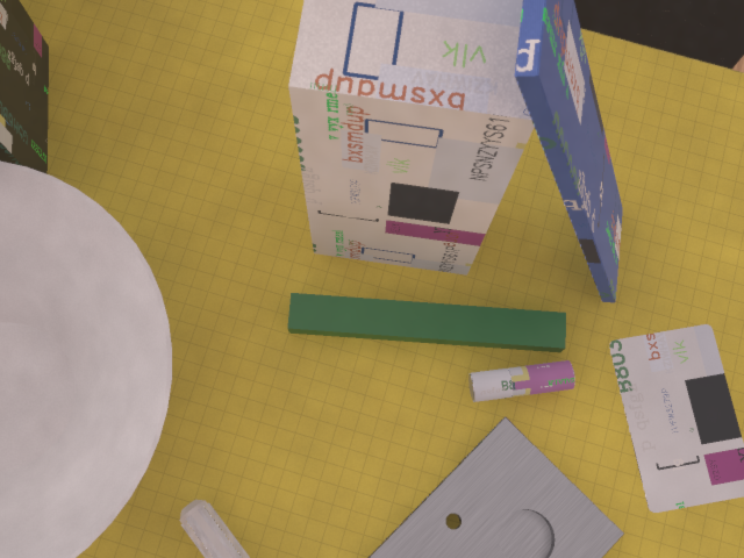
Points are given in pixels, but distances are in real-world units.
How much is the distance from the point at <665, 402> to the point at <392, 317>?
approx. 142 mm
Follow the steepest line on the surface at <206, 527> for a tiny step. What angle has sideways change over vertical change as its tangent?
approx. 82°
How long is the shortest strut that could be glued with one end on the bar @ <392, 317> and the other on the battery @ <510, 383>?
approx. 5 mm
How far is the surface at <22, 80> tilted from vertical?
approx. 0°
